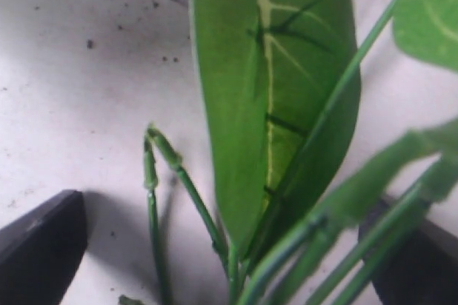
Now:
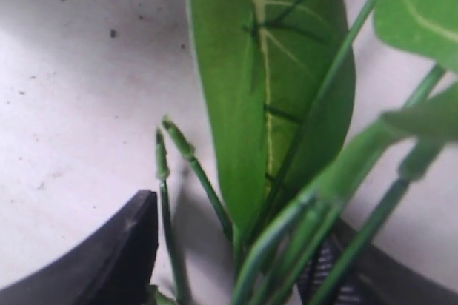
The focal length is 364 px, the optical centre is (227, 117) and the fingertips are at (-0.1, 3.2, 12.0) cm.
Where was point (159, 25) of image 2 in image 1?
[140, 35]
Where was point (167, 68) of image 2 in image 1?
[148, 79]
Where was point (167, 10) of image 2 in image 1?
[148, 20]
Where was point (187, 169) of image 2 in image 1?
[174, 179]
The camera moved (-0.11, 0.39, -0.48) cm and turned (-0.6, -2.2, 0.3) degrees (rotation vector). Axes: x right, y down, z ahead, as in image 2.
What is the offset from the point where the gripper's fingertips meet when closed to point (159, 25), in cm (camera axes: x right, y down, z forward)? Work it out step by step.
Match in image 1: (140, 35)
Lens distortion: small
Without the rotation = (140, 35) rotated by (0.6, 2.2, -0.3) degrees = (154, 32)
Shift in y = 32 - 25 = 7 px, too small to triangulate
Estimated depth: about 12.7 cm
Right of the camera = (x - centre x) * depth / focal length = (159 - 227) * 12.7 / 364 = -2.4 cm
Down from the camera = (y - centre y) * depth / focal length = (25 - 117) * 12.7 / 364 = -3.2 cm
From the fingertips = (right, down, depth) - fingertips = (-2.4, -3.2, 12.7) - (-0.1, 3.2, 12.0) = (-2.3, -6.4, 0.7) cm
Is that point where the fingertips would close? no
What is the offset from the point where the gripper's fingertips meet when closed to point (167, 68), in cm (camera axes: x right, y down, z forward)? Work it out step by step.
Match in image 1: (148, 79)
Lens distortion: small
Without the rotation = (148, 79) rotated by (0.6, 2.2, -0.3) degrees = (162, 76)
Shift in y = 76 - 68 = 8 px, too small to triangulate
Estimated depth: about 12.9 cm
Right of the camera = (x - centre x) * depth / focal length = (167 - 227) * 12.9 / 364 = -2.1 cm
Down from the camera = (y - centre y) * depth / focal length = (68 - 117) * 12.9 / 364 = -1.7 cm
From the fingertips = (right, down, depth) - fingertips = (-2.1, -1.7, 12.9) - (-0.1, 3.2, 12.0) = (-2.0, -4.9, 0.9) cm
Is that point where the fingertips would close? no
